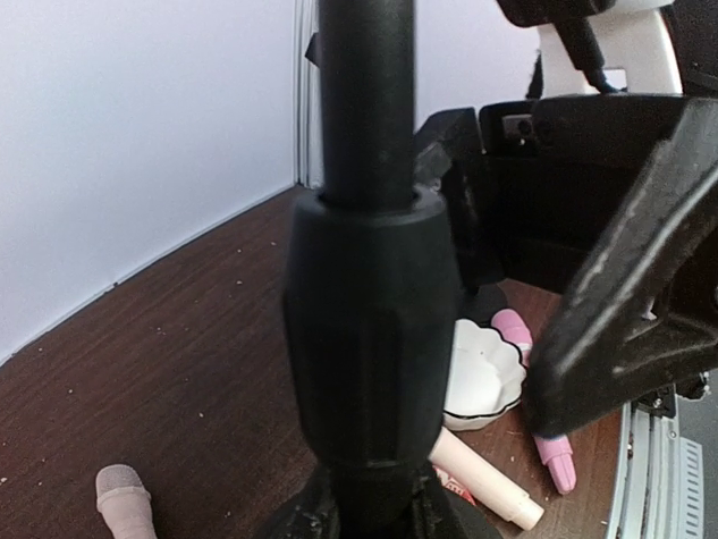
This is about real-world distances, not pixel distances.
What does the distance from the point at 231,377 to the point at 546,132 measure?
389 mm

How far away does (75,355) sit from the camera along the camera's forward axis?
1.284 ft

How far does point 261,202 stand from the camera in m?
0.753

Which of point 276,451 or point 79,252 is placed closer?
point 276,451

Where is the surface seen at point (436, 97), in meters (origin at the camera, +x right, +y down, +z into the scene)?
(0.139, -0.315, 0.640)

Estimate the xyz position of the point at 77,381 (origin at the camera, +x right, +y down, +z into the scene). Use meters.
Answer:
(-0.339, 0.131, 0.360)

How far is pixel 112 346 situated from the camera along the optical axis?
1.357 feet

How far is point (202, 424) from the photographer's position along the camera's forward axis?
0.342 m

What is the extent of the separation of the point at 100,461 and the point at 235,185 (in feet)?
1.830

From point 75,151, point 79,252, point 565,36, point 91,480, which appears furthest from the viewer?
point 79,252

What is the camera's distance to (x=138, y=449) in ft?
1.009

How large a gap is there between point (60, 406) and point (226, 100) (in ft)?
1.826

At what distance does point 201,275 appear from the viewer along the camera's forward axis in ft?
1.791

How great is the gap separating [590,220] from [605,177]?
1.6 centimetres

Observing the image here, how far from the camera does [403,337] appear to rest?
4.0cm

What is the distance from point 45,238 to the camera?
16.26 inches

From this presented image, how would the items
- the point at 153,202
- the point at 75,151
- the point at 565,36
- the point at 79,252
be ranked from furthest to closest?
the point at 153,202 > the point at 79,252 > the point at 75,151 > the point at 565,36

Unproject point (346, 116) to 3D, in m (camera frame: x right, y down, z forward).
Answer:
(-0.001, -0.015, 0.036)

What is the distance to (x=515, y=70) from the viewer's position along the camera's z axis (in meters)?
0.539

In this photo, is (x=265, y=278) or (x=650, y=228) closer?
(x=650, y=228)

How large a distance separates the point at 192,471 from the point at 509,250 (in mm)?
330

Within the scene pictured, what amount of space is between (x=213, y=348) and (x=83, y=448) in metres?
0.196

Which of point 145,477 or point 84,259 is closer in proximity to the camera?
point 145,477
